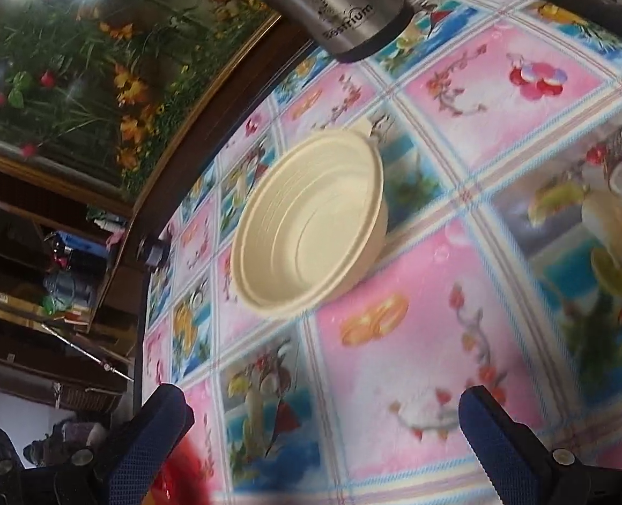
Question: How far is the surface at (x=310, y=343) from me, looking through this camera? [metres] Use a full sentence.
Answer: From the viewpoint of this photo, the surface at (x=310, y=343) is 0.238 metres away.

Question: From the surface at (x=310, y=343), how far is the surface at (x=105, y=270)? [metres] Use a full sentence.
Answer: The surface at (x=105, y=270) lies at a distance from the surface at (x=310, y=343) of about 1.750 metres.

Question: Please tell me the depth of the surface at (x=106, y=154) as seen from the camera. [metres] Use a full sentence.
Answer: The camera is separated from the surface at (x=106, y=154) by 1.240 metres.

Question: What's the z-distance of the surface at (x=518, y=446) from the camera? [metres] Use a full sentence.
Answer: Looking through the camera, the surface at (x=518, y=446) is about 0.063 metres away.

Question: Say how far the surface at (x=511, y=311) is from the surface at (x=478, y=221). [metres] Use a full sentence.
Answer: distance from the surface at (x=511, y=311) to the surface at (x=478, y=221) is roughly 0.057 metres

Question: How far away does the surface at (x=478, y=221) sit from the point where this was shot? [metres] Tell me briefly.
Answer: The depth of the surface at (x=478, y=221) is 0.174 metres.

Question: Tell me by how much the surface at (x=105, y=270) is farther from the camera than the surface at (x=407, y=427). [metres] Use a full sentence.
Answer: The additional distance from the camera to the surface at (x=105, y=270), beyond the surface at (x=407, y=427), is 1.411 metres.

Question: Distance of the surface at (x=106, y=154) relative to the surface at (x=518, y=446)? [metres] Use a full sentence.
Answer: Between the surface at (x=518, y=446) and the surface at (x=106, y=154), the distance is 1.611 metres.

